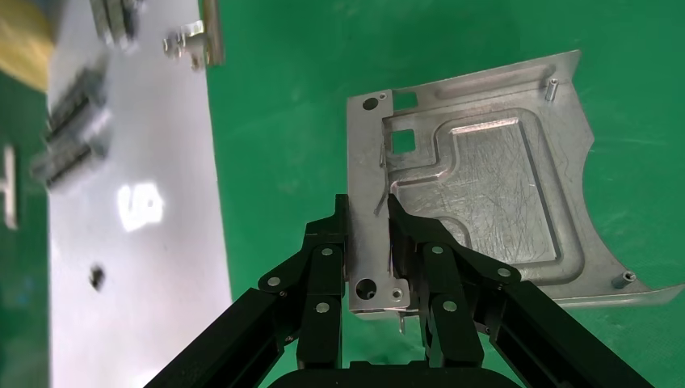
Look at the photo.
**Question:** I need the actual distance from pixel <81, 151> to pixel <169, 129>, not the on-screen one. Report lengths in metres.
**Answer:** 0.183 metres

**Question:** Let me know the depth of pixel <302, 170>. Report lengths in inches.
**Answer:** 11.0 inches

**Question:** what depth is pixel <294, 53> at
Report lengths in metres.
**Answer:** 0.296 metres

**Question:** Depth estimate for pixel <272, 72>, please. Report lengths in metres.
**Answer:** 0.302 metres

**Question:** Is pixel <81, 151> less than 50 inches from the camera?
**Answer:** yes

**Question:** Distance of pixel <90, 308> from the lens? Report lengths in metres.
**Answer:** 0.549 metres

